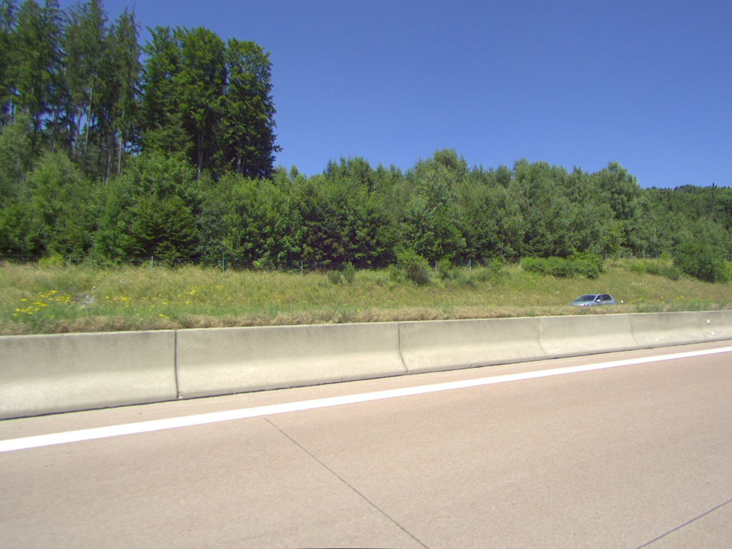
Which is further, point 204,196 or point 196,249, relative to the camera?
point 204,196

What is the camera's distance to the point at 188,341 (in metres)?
5.70

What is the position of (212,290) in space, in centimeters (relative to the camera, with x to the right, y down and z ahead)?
(-996, 97, 2890)

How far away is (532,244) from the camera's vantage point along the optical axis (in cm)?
6553

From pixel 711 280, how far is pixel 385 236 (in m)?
62.3

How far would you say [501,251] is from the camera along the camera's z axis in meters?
58.4

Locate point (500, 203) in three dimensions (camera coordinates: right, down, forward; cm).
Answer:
(1739, -885, 5923)

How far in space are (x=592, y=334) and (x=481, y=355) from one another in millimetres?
3726

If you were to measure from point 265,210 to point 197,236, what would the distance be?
20.3ft

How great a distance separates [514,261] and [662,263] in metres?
27.6

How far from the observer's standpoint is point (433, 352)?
780 cm

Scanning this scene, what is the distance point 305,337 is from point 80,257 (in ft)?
118

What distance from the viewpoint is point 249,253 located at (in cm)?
3893

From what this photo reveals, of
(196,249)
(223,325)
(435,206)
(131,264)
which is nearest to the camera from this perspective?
(223,325)

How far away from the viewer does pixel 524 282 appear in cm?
4707

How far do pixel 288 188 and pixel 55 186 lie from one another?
1904 cm

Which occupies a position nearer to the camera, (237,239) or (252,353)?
(252,353)

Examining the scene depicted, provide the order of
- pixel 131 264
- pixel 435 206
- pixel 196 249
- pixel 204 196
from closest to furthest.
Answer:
pixel 131 264 < pixel 196 249 < pixel 204 196 < pixel 435 206

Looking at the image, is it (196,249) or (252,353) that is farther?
(196,249)

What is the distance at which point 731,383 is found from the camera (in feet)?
23.1

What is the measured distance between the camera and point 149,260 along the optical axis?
30.9m

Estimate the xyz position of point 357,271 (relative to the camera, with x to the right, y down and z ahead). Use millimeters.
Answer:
(-698, -219, 37386)

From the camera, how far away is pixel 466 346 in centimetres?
830
